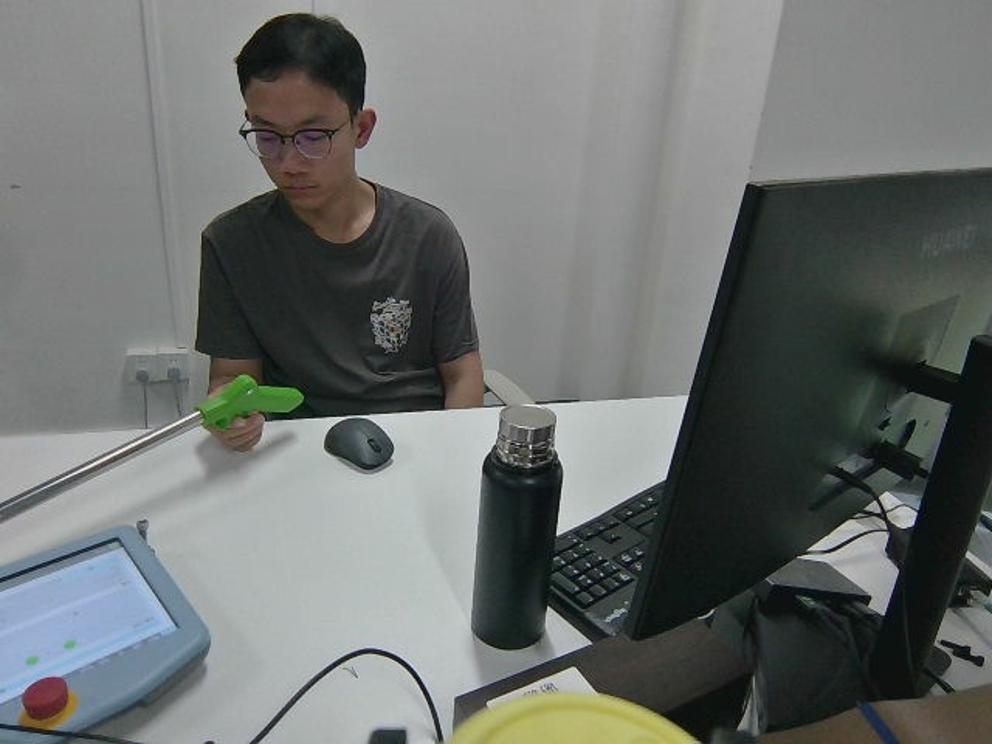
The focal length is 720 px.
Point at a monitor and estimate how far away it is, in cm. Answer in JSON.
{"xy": [853, 306], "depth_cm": 46.9}
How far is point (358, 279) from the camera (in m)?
1.224
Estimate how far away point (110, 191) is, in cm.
195.7
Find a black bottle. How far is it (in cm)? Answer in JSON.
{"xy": [521, 468], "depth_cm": 59.7}
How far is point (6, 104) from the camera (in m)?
1.811
